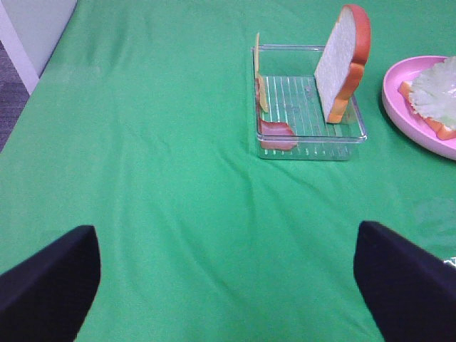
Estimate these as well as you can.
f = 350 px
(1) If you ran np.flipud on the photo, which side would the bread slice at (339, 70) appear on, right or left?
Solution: right
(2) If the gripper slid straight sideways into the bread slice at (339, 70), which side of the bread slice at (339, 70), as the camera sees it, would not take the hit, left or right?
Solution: right
